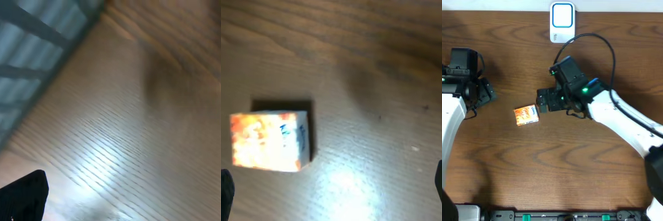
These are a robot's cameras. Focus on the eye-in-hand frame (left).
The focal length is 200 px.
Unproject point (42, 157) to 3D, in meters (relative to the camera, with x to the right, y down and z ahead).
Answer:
(-0.081, 0.057, 0.256)

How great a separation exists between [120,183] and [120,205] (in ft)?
0.091

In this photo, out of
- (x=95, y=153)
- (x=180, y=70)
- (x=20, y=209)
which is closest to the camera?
(x=20, y=209)

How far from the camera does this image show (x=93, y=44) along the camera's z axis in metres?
0.233

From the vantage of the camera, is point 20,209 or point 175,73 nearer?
point 20,209

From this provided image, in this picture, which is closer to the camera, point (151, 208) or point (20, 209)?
point (20, 209)

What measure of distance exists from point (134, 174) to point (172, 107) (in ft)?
0.298

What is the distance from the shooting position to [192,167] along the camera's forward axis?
0.220 meters

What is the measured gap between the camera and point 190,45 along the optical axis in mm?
211

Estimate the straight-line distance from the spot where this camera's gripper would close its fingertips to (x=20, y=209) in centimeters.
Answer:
5.0

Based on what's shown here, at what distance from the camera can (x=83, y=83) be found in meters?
0.239

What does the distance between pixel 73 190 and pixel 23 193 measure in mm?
178

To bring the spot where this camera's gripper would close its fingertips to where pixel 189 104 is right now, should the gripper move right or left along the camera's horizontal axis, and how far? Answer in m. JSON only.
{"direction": "right", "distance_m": 0.076}

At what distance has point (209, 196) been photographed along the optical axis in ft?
0.715

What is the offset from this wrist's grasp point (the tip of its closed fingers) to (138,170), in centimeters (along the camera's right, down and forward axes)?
(2.0, 3.7, 13.9)

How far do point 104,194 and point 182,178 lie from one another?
3.72 inches

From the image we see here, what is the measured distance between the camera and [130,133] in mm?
232

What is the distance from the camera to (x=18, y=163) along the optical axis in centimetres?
26.3

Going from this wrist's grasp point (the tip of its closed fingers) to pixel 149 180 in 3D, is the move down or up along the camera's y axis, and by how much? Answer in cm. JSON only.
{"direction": "down", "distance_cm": 4.8}

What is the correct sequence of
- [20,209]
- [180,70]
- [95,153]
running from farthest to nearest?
[95,153], [180,70], [20,209]

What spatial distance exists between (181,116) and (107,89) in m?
0.091

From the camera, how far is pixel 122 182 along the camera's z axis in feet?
0.781

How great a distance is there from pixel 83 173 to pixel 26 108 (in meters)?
0.101

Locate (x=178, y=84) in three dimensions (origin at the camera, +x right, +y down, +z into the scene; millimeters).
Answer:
(77, -29, 217)

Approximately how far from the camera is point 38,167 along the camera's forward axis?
258 millimetres

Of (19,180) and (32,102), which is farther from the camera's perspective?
(32,102)

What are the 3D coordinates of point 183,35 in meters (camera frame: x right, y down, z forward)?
(0.082, -0.083, 0.212)
